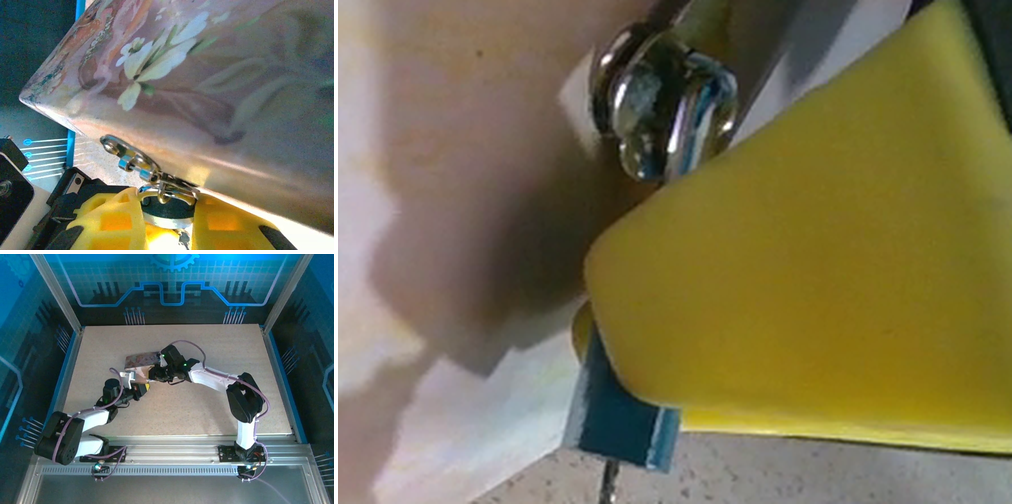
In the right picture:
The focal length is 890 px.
**Question:** Range to the point at <757, 402>?
[A] 7.7 centimeters
[B] 1.8 centimeters
[C] 3.7 centimeters
[D] 0.9 centimeters
**Answer:** A

**Question:** Is the blue padlock at pixel <616, 421> nearer than 4 centimeters to the camera or not?
[A] Yes
[B] No
**Answer:** B

**Question:** Quick one: depth of the point at <611, 308>?
[A] 30.0 centimeters
[B] 8.1 centimeters
[C] 4.2 centimeters
[D] 15.6 centimeters
**Answer:** B

**Question:** How far does the camera sit from the point at <1005, 241>?
[A] 7.1 centimeters
[B] 13.9 centimeters
**Answer:** A

**Question:** How far back from the lens is the point at <968, 271>?
[A] 2.3 centimeters
[B] 12.6 centimeters
[C] 7.1 centimeters
[D] 4.1 centimeters
**Answer:** C

**Question:** Calculate the distance from the point at <757, 402> to the blue padlock at pixel <616, 421>.
[A] 1.4 centimeters
[B] 3.0 centimeters
**Answer:** A

**Question:** Give the depth of the point at <909, 239> relative to the camera.
[A] 3.6 centimeters
[B] 7.3 centimeters
**Answer:** B

